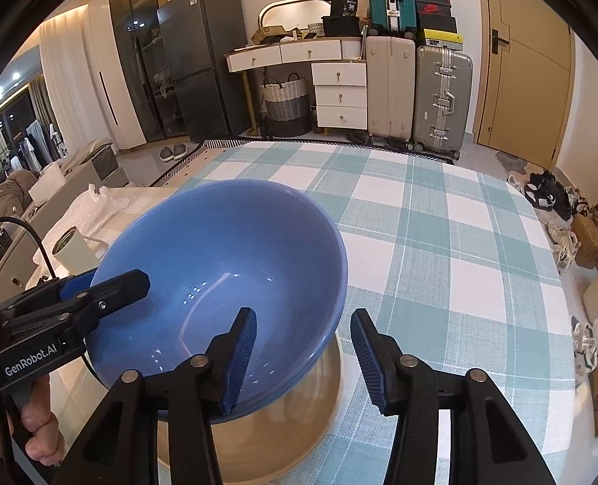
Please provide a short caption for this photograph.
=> Gripper handling a bowl indoors
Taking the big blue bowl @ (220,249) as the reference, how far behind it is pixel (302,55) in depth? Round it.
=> That's about 120 cm.
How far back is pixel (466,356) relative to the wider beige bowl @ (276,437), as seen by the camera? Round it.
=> Something like 3 cm.
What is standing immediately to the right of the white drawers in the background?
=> Two upright suitcases are standing to the right of the white drawers.
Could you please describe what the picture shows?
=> A blue bowl is held tilted above a beige dish on a table with a checked cloth, with black gripper jaws in the foreground and suitcases, drawers and a door in the background.
